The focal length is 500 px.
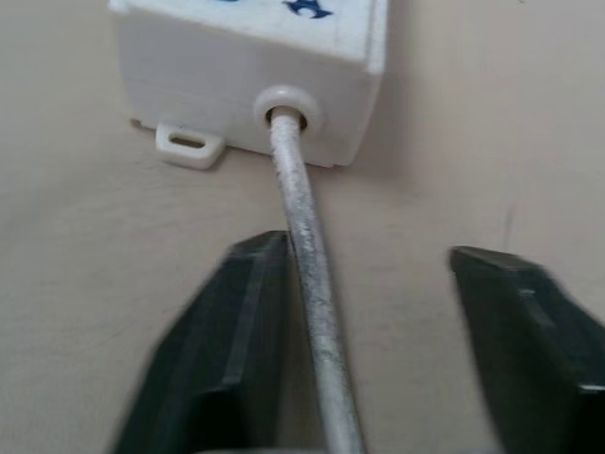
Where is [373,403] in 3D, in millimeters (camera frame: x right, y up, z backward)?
(13, -33, -92)

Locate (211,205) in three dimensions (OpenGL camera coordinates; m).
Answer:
(-0.022, 0.005, -0.120)

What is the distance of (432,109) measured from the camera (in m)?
0.15

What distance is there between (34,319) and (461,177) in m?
0.11

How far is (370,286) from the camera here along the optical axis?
109 mm

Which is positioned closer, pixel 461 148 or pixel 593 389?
pixel 593 389

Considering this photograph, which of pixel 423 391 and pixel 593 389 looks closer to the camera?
pixel 593 389

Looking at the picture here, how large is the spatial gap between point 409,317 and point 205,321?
5.1 cm

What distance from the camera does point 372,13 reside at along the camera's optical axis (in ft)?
0.39

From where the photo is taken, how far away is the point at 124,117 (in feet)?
0.43

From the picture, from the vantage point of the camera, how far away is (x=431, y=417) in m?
0.09

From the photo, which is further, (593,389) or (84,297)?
(84,297)

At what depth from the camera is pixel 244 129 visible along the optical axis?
119 millimetres

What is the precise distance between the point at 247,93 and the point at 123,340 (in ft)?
0.19

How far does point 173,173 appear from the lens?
12.3 cm

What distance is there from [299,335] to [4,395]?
0.175 feet

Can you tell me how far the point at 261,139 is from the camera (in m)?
0.12

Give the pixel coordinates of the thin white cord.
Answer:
(305, 248)
